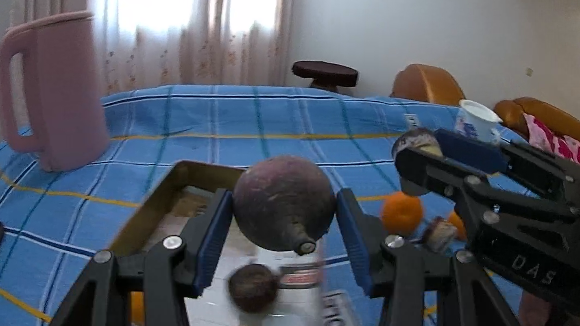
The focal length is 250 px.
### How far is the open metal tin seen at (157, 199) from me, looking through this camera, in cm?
20 centimetres

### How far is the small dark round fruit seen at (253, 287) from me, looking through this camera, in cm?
14 centimetres

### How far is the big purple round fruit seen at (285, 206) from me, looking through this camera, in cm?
10 centimetres

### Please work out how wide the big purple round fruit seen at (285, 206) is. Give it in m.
0.05 metres

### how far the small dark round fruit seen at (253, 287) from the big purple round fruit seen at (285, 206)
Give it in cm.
9 centimetres

